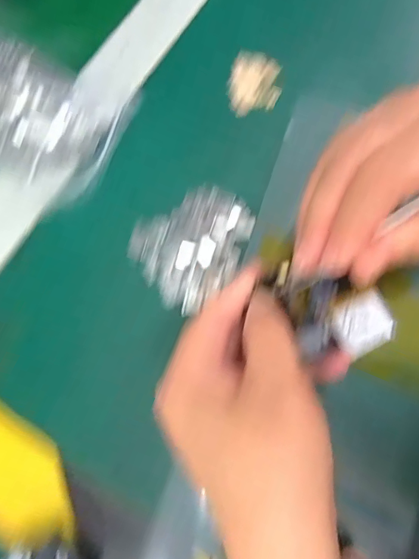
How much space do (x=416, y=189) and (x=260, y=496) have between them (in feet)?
0.404

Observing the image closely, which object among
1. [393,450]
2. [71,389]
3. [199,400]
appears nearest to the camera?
[199,400]

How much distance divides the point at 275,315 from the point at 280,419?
48 mm

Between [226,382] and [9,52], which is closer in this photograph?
[226,382]

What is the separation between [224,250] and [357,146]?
0.329 ft

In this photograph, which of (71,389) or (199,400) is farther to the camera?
(71,389)

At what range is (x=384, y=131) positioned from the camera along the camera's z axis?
163 millimetres

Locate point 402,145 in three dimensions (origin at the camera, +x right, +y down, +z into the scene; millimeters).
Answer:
(72, -49, 153)

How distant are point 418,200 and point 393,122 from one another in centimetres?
3.2

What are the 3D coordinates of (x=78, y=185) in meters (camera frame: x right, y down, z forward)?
(-0.075, -0.056, 0.262)

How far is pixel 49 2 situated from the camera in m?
0.469

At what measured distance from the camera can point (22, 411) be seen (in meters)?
0.244

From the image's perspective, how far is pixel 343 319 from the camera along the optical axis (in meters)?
0.184

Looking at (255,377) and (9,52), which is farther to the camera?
(9,52)

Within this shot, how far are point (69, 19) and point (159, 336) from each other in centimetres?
40.9

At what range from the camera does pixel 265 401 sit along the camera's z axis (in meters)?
0.173

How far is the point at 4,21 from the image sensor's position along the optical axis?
0.462 m

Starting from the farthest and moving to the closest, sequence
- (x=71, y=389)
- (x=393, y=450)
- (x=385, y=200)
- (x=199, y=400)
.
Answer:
(x=393, y=450) → (x=71, y=389) → (x=199, y=400) → (x=385, y=200)

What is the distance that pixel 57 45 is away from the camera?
49.5cm

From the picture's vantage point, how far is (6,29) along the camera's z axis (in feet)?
1.532

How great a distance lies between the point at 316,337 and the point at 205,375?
5.3 centimetres

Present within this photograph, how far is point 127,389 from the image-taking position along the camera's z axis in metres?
0.260

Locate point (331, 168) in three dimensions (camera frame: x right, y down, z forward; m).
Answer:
(0.053, -0.047, 0.180)
